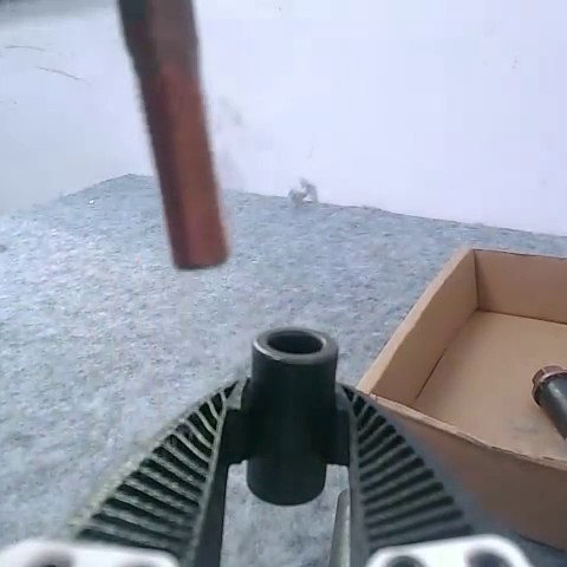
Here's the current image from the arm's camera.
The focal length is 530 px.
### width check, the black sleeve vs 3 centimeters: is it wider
no

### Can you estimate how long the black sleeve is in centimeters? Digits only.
4.0

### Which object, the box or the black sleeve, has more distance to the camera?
box

